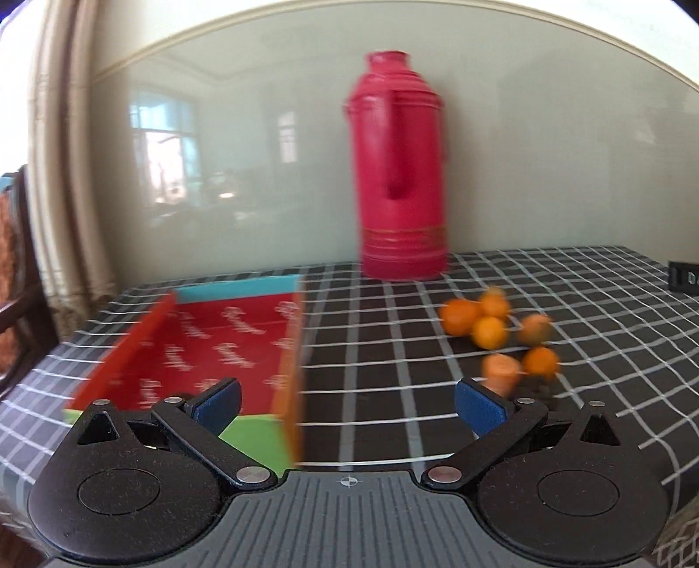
**Question:** The checked worktop @ [393, 349] is how far from the camera in meters? Leave out the unit.
**Answer:** 0.322

**Question:** How far back from the lens is the spot at [571, 308] in meters? Leave out the unit.
**Answer:** 0.350

**Question:** What's the camera's distance to the small oranges @ [496, 331] in meters? Leave out the unit.
**Answer:** 0.287

